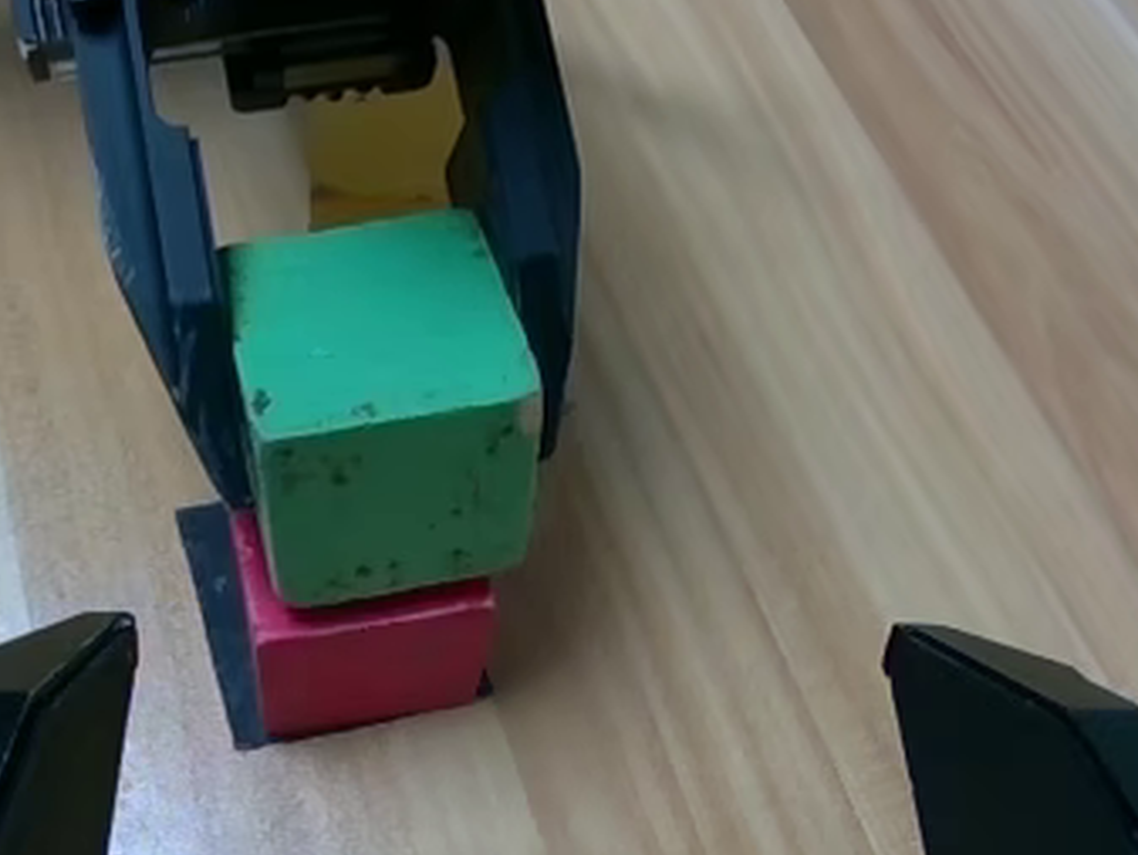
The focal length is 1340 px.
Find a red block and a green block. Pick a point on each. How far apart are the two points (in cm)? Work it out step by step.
Red block: at (393, 653), depth ≈ 22.2 cm
Green block: at (386, 363), depth ≈ 19.2 cm
Difference across the image ≈ 4.3 cm
Depth difference = 22.2 − 19.2 = 3.0 cm
Distance = √(difference across the image² + depth difference²) = √(4.3² + 3.0²) = 5.2 cm
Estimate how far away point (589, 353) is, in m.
0.285
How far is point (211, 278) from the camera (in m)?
0.194
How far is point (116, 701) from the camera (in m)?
0.122
